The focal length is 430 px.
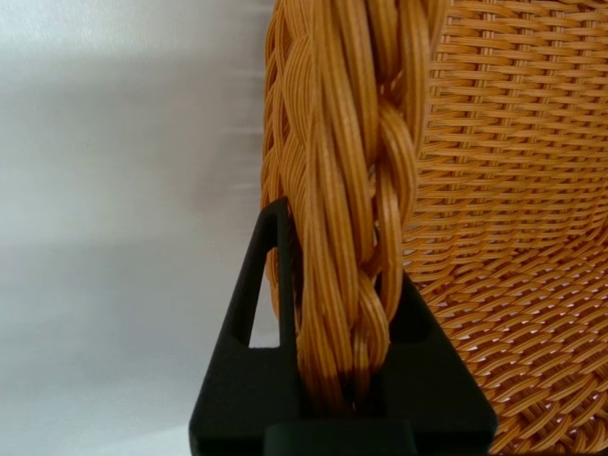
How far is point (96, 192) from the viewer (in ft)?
0.49

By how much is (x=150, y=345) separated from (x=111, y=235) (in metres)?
0.05

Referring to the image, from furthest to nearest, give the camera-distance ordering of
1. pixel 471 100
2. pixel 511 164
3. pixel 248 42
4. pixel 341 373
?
pixel 511 164 > pixel 471 100 > pixel 248 42 > pixel 341 373

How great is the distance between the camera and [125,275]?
16.2 cm

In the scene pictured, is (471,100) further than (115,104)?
Yes

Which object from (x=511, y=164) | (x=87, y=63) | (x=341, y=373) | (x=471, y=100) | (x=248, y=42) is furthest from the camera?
(x=511, y=164)

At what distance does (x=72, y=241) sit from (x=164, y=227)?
33 millimetres

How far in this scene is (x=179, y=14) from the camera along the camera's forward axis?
14.3cm

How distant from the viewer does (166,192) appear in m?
0.16

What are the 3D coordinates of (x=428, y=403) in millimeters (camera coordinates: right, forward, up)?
(20, 69, -28)

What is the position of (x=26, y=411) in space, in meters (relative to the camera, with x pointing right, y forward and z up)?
(-0.109, 0.162, -0.072)

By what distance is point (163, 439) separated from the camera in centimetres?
19.4

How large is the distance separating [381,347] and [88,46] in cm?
12.8

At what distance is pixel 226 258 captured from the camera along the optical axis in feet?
0.59

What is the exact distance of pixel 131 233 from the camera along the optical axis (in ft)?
0.52

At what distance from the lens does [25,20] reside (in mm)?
124

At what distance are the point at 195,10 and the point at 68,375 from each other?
145 mm

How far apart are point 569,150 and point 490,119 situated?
0.06m

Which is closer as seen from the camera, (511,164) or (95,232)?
(95,232)

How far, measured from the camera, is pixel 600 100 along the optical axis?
20.8 centimetres

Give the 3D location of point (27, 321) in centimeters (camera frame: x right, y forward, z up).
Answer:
(-10.1, 15.1, -3.4)

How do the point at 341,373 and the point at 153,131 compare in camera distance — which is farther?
the point at 153,131

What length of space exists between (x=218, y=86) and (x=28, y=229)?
0.08 meters
